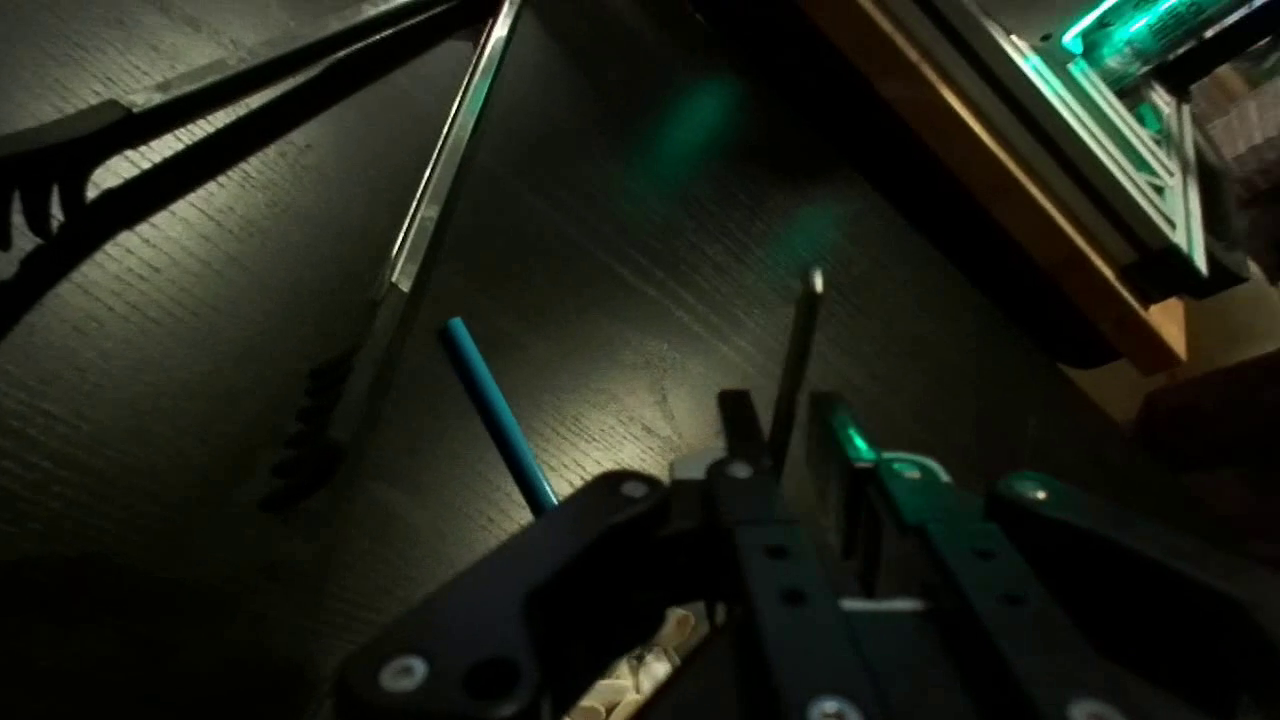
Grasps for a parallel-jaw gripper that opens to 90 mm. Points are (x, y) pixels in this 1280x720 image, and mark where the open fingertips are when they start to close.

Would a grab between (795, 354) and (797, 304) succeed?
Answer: No

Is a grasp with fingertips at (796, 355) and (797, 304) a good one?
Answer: No

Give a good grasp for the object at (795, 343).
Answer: [[774, 312], [819, 344]]

